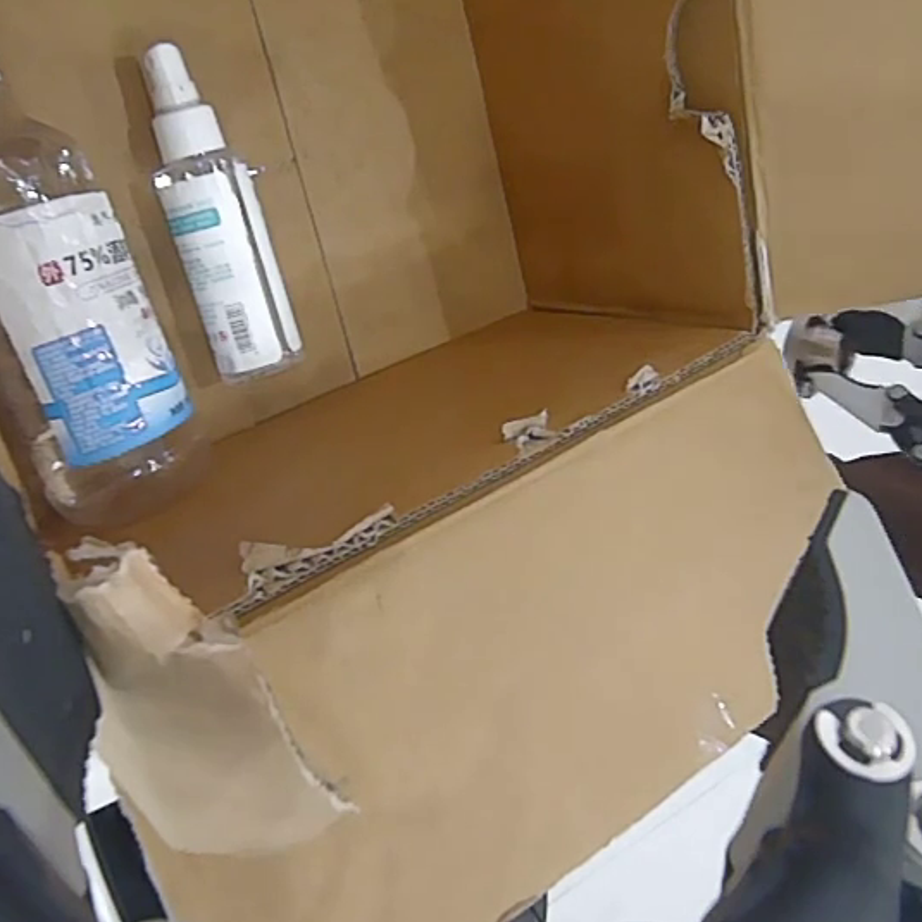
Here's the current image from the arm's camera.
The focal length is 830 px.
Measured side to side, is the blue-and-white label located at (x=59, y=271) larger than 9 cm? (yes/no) no
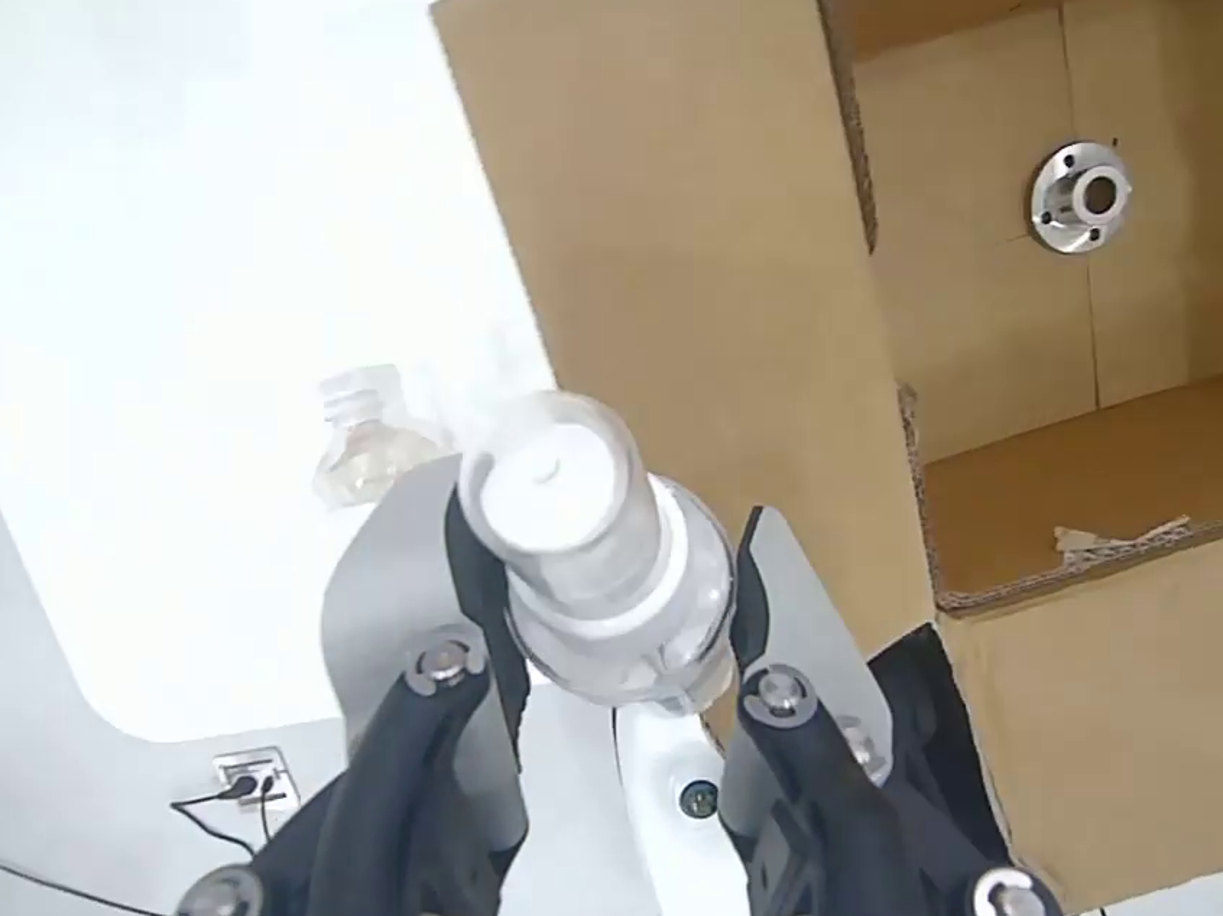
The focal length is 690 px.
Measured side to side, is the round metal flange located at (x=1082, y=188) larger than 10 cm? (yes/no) no
